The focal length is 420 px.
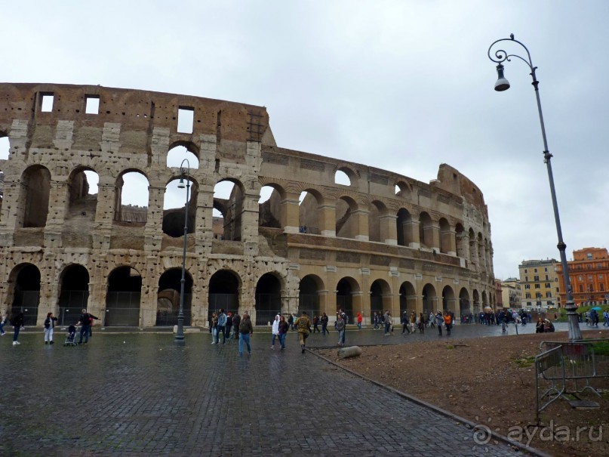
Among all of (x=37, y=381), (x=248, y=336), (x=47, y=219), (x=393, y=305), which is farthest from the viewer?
(x=393, y=305)

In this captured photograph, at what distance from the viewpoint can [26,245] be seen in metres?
23.7

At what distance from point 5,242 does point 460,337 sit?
2467 centimetres

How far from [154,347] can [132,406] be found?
30.2 ft

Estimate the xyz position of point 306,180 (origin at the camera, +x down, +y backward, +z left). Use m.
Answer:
(-3.26, -28.58, -0.10)

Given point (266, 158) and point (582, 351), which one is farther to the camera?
point (266, 158)

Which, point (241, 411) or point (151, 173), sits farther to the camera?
point (151, 173)

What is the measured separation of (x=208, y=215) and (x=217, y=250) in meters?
2.22

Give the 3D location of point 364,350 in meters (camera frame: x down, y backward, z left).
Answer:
(4.04, -13.99, -2.00)

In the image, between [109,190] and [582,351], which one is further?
[109,190]

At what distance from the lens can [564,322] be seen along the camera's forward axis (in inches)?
1433

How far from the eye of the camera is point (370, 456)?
4.38 meters

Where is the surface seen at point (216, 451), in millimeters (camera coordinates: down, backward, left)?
(2358, -4480, 927)

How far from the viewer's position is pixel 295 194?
28.0 m

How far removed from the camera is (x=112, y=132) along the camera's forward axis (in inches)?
1004

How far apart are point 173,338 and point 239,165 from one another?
474 inches

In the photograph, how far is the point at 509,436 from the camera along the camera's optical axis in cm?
500

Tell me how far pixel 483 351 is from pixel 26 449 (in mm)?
10670

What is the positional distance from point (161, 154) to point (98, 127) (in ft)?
13.1

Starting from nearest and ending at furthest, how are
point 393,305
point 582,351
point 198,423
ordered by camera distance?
point 198,423 → point 582,351 → point 393,305

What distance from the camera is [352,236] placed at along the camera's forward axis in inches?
1238

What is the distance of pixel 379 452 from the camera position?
4504 mm

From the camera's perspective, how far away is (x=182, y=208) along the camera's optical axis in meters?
32.8
